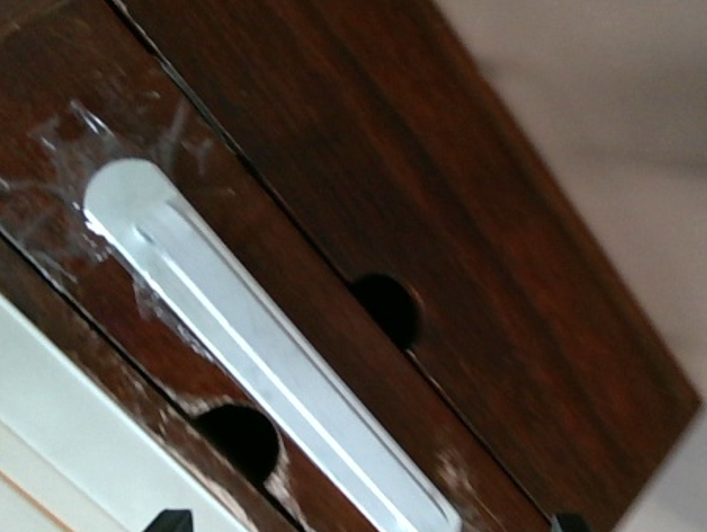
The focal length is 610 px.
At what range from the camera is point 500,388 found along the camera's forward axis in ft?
0.94

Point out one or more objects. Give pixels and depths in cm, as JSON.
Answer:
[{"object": "beige cabinet panel", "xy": [18, 430], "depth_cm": 21.8}]

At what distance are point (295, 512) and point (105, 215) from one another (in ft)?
0.46

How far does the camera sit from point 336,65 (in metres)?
0.26

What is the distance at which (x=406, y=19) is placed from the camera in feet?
0.91

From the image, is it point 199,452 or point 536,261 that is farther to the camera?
point 536,261

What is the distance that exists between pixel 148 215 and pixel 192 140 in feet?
0.11

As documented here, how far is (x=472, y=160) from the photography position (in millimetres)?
287

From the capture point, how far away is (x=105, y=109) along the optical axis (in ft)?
0.76

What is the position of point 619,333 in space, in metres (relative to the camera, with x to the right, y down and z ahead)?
(0.145, 0.037, 0.318)

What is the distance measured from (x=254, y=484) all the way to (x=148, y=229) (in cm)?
10.9

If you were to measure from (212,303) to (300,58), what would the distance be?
10.6 cm

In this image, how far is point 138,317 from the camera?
0.23 metres

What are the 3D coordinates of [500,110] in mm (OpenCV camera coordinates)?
(72, -76, 295)

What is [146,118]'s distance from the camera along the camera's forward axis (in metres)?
0.24

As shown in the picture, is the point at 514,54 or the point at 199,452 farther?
the point at 514,54

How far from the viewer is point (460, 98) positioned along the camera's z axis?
0.937 ft
